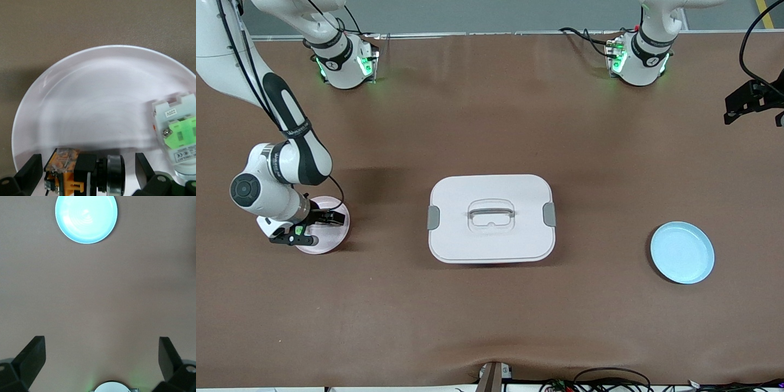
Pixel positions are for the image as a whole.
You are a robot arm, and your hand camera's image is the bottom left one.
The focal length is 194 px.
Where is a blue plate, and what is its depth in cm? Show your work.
Location: (86, 211)
Edges: (54, 211), (117, 211)
Apparent span = 117 - 54 = 63 px
True span ≈ 18.7 cm
Depth = focal length · true span / apparent span = 194 · 18.7 / 63 = 57.6 cm
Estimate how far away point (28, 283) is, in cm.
63.8
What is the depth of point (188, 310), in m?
0.65
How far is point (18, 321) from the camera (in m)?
0.67
